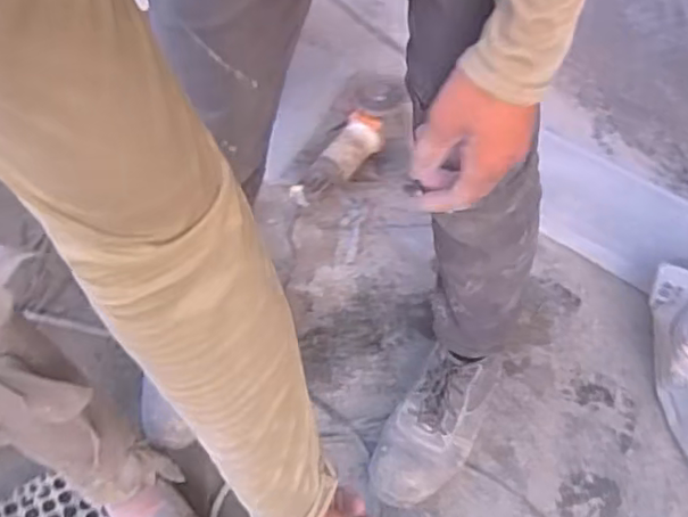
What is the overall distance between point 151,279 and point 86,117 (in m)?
0.096

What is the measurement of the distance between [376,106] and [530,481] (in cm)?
72.4

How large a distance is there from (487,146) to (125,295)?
11.00 inches

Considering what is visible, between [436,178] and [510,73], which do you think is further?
[436,178]

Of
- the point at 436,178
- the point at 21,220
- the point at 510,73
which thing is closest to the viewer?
the point at 510,73

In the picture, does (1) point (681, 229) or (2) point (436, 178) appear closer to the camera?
(2) point (436, 178)

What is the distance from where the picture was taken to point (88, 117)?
0.269m

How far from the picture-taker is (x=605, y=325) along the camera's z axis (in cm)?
106.3

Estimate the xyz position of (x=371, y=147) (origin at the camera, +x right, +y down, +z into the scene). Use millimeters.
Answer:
(53, -199, 1274)

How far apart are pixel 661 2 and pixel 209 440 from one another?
92.9 centimetres

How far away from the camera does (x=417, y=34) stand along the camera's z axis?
22.92 inches

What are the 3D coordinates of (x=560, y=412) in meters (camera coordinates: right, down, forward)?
(0.322, 0.230, 0.986)

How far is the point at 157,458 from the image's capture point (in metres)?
0.879

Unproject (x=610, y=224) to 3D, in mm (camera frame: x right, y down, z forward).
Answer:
(462, -55, 1168)

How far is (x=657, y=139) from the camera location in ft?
3.722

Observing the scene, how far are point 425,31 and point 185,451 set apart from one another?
26.36 inches

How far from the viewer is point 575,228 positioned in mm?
1180

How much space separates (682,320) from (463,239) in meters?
0.433

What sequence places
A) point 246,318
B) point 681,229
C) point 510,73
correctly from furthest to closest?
point 681,229, point 510,73, point 246,318

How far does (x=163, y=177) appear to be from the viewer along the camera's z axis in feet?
1.003

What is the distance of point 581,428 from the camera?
0.968 metres

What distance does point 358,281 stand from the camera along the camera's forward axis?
3.796ft
